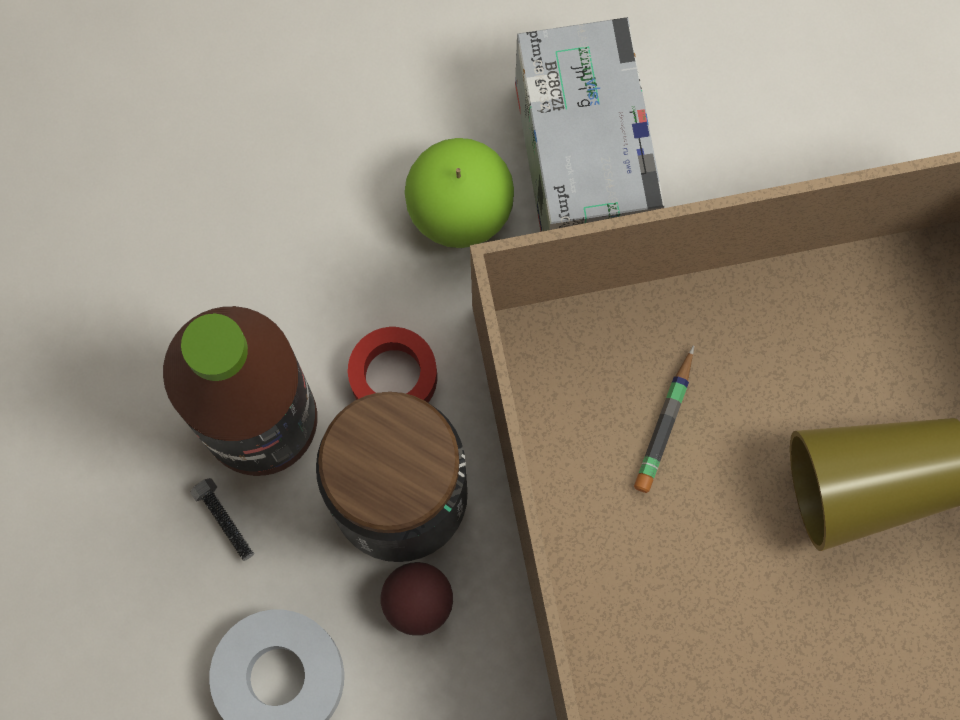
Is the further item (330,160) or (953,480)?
(330,160)

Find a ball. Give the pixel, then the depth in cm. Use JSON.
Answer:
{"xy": [416, 598], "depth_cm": 94.3}

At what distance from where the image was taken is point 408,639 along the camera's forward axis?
3.206ft

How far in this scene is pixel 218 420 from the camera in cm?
87.4

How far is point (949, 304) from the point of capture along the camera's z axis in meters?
1.018

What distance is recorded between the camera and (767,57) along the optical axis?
1057mm

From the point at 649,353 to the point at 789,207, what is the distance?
0.129 meters

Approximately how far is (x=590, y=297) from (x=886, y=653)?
25.9 cm

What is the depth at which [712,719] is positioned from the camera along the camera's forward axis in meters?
0.963

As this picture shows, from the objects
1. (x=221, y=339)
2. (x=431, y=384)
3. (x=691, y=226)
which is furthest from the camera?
(x=431, y=384)

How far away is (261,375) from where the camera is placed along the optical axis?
0.866 m

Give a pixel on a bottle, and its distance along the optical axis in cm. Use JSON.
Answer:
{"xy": [241, 390], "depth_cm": 86.1}

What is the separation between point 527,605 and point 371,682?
96 mm

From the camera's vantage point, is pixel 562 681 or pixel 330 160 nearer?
pixel 562 681

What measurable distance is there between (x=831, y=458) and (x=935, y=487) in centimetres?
5.9

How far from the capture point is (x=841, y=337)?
1013mm

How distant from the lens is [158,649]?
0.977m

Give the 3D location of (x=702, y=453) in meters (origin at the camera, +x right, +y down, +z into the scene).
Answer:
(0.126, 0.053, 0.998)

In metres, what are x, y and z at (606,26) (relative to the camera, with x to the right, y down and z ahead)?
(0.070, -0.186, 0.981)
